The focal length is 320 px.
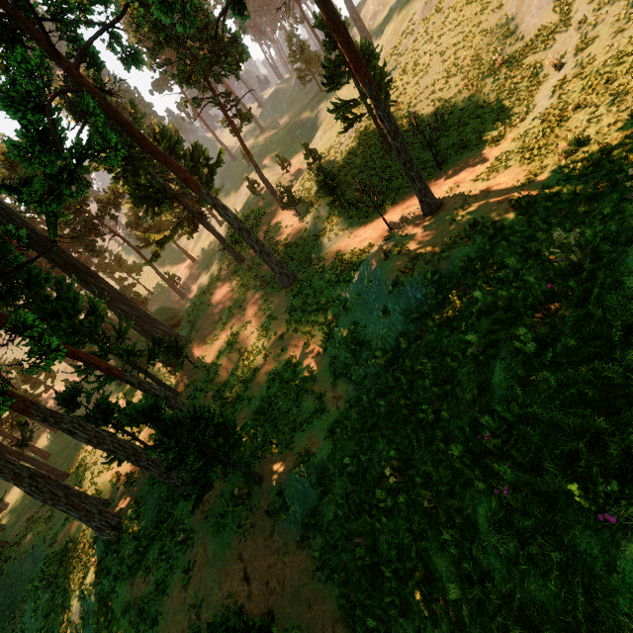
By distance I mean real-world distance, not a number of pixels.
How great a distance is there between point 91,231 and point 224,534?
38596 mm

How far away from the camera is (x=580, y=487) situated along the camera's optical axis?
10.4 ft

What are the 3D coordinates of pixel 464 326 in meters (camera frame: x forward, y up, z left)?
(8.45, -0.28, -3.95)

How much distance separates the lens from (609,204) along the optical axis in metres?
8.21

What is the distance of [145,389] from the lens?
47.7 feet

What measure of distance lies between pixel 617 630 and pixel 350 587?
8257mm

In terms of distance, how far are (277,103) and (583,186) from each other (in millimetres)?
77997

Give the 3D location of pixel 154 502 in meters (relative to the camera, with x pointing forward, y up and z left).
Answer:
(15.77, -9.29, 8.06)

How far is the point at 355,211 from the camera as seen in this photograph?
834 inches

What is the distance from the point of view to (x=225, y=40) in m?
28.6

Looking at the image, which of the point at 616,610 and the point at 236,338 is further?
the point at 236,338

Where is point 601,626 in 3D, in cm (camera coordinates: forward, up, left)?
(279, -274, -252)

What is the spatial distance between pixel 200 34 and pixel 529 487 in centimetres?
3423

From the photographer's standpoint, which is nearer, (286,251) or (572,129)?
(572,129)

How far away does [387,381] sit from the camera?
1087cm

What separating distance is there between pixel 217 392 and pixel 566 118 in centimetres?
2156

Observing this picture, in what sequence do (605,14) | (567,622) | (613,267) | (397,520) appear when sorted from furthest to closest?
(605,14) > (397,520) > (613,267) > (567,622)

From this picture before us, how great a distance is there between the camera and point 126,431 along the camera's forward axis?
57.0 feet

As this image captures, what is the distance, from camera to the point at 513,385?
4918 mm

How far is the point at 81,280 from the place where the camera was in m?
23.1

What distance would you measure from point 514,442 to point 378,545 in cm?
623

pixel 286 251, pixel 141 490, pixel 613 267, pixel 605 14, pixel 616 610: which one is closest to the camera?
pixel 616 610

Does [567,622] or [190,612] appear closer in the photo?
[567,622]
